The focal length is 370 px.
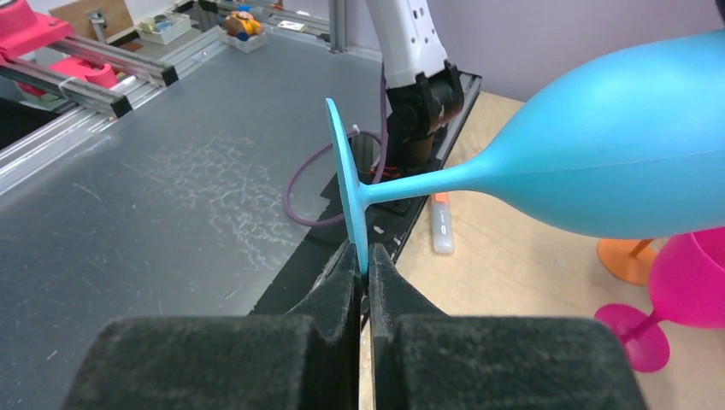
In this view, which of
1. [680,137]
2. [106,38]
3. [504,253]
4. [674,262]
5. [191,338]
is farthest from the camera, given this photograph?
[106,38]

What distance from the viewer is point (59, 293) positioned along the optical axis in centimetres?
40.0

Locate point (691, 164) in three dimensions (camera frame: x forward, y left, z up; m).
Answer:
(0.118, -0.103, 0.015)

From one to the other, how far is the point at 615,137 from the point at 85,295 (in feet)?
1.616

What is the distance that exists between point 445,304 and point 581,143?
1.036 ft

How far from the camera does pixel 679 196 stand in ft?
0.401

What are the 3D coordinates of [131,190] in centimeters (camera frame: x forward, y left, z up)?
(50.0, 32.3, 2.7)

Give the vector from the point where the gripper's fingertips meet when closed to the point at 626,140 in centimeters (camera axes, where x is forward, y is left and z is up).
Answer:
(-3.0, -8.5, 3.8)

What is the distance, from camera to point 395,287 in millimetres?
96

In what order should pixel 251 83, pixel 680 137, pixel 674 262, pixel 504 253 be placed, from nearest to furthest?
pixel 680 137, pixel 674 262, pixel 504 253, pixel 251 83

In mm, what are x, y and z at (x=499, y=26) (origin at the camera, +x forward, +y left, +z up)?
(642, -227, 323)

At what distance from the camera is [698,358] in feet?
1.249

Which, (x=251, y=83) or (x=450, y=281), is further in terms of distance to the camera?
(x=251, y=83)

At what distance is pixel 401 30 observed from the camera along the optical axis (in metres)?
0.399

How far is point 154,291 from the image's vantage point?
405mm

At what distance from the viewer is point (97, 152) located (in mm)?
548

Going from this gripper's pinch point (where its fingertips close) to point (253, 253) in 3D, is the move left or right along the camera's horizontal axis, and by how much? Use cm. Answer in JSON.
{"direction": "left", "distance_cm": 13.6}

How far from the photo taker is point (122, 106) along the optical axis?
60.1cm

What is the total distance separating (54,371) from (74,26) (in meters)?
2.566

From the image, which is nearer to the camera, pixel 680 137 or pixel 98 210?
pixel 680 137

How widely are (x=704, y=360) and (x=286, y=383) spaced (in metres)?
0.515

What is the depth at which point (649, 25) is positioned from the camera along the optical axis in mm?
545

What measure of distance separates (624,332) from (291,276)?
0.366 m

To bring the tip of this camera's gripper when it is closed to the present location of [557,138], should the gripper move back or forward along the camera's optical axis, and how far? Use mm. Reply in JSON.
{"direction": "back", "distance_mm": 22}

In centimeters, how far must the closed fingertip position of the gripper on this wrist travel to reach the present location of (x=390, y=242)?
31.5

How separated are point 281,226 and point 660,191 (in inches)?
15.92
